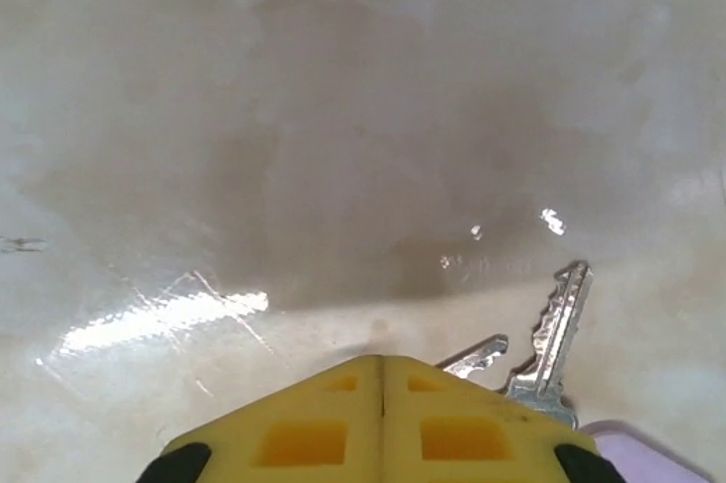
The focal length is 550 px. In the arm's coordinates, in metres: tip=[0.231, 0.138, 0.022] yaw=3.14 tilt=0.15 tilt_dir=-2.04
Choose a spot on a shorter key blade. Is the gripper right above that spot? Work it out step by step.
Shorter key blade: at (476, 356)
Spot straight below the gripper: (378, 323)
Offset right in the picture ≈ 0.020 m
Offset up in the picture ≈ -0.009 m
Picture right, in the arm's axes = (cos(yaw), sin(yaw)) = (cos(3.14), sin(3.14)) = (-1.000, 0.002)
Picture up, in the arm's axes = (-sin(yaw), cos(yaw)) = (-0.002, -1.000)
Move = offset right × picture right + offset up × picture up = 0.020 × (-1.000, 0.002) + (-0.009) × (-0.002, -1.000) = (-0.020, 0.009) m
Goal = tip + move = (0.231, 0.138) + (-0.020, 0.009) = (0.211, 0.147) m
Distance to move = √((-0.020)² + 0.009²) = 0.022 m
Lined up (within 0.02 m)? 0.022 ≥ 0.02, so no
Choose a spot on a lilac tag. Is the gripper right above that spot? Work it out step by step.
Lilac tag: at (647, 466)
Spot straight below the gripper: (378, 323)
Offset right in the picture ≈ 0.062 m
Offset up in the picture ≈ -0.041 m
Picture right, in the arm's axes = (cos(yaw), sin(yaw)) = (cos(3.14), sin(3.14)) = (-1.000, 0.002)
Picture up, in the arm's axes = (-sin(yaw), cos(yaw)) = (-0.002, -1.000)
Move = offset right × picture right + offset up × picture up = 0.062 × (-1.000, 0.002) + (-0.041) × (-0.002, -1.000) = (-0.062, 0.041) m
Goal = tip + move = (0.231, 0.138) + (-0.062, 0.041) = (0.169, 0.179) m
Distance to move = √((-0.062)² + 0.041²) = 0.074 m
Lined up (within 0.02 m)? 0.074 ≥ 0.02, so no
